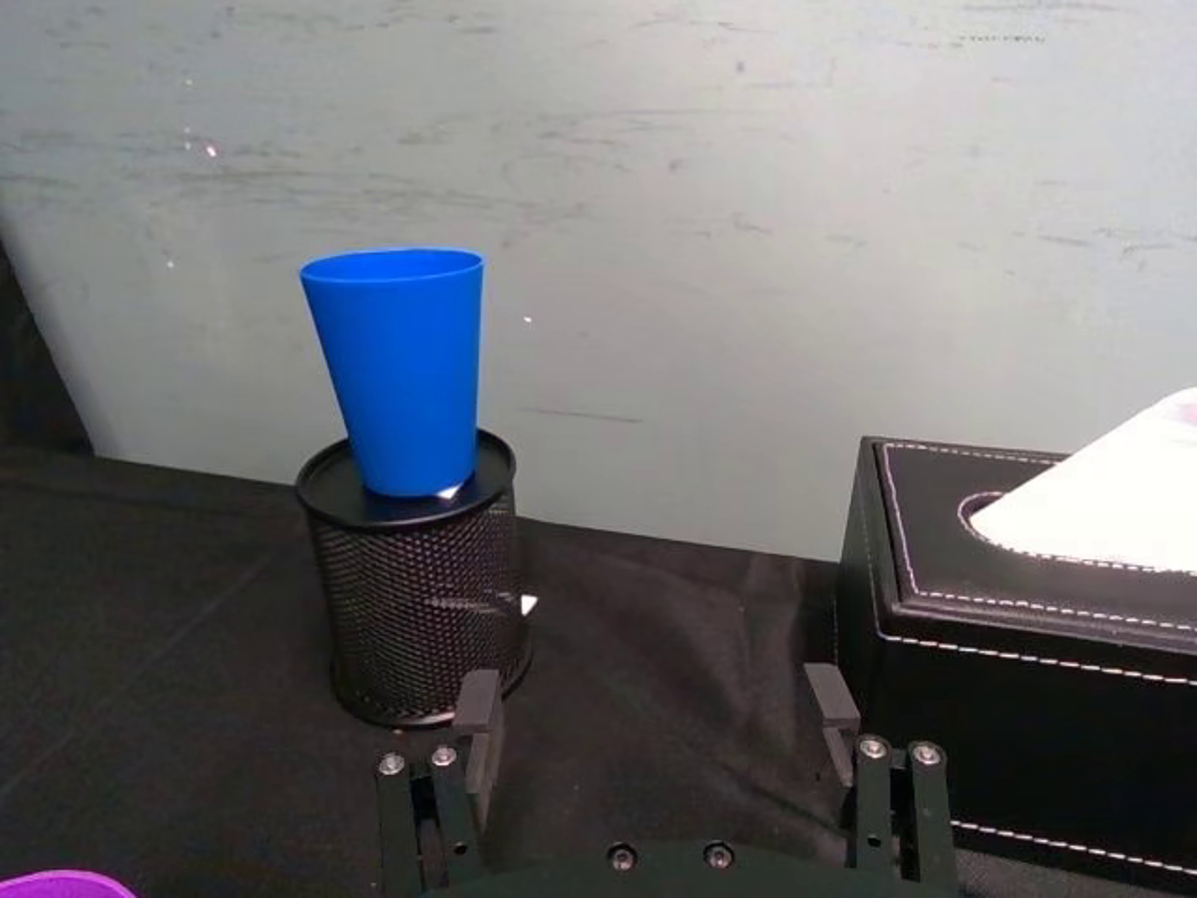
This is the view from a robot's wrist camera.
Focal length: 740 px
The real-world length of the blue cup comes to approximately 9.4 centimetres.
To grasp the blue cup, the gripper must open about 5.0 centimetres.
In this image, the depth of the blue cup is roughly 23.3 centimetres.
